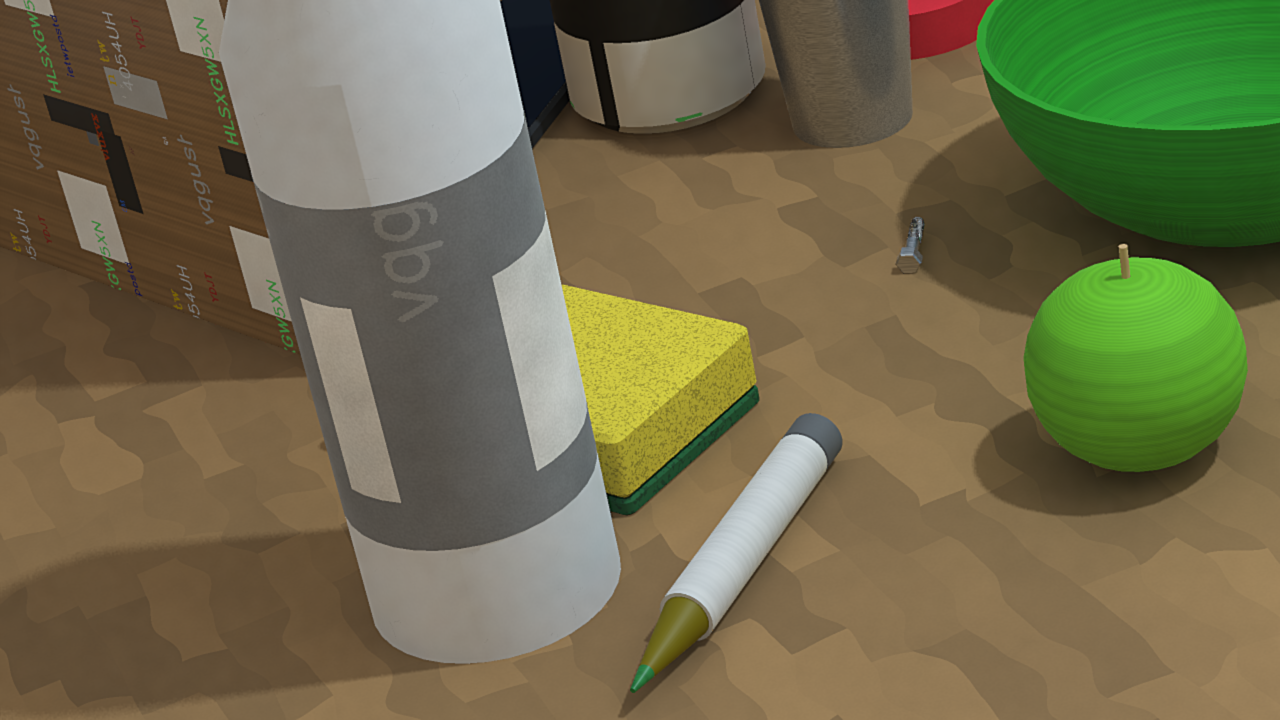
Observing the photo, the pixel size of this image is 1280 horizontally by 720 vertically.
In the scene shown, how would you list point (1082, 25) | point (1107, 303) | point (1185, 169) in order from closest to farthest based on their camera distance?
point (1107, 303)
point (1185, 169)
point (1082, 25)

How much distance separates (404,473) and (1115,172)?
26.0 centimetres

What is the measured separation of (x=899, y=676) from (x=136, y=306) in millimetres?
386

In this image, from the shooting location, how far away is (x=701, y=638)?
81.0cm

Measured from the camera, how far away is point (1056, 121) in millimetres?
905

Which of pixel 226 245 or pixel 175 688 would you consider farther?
pixel 226 245

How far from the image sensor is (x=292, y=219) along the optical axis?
2.483ft

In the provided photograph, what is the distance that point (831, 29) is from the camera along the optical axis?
3.378 ft

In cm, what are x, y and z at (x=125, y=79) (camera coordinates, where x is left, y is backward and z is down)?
(17.8, -98.4, -9.7)

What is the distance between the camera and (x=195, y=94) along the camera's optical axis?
0.957 metres

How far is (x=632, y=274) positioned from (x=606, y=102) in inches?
4.40

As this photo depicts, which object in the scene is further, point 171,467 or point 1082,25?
point 1082,25

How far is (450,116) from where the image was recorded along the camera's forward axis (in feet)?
2.429

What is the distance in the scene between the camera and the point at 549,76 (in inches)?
44.86

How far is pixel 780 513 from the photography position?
2.753 feet

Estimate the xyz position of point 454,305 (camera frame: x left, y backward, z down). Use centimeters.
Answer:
(5.0, -76.3, -1.5)

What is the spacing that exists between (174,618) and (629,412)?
0.499 feet
